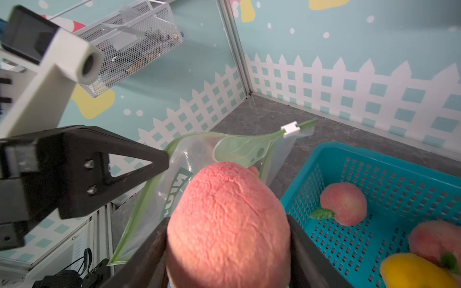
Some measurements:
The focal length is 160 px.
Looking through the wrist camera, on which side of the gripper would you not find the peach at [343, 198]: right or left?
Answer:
Left
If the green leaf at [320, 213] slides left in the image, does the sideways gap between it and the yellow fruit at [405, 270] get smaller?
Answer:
No
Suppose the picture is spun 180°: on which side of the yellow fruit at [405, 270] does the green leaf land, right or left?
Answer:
Right
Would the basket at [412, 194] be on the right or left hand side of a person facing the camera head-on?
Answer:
Left
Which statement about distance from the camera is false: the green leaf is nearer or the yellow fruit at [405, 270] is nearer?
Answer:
The green leaf is nearer
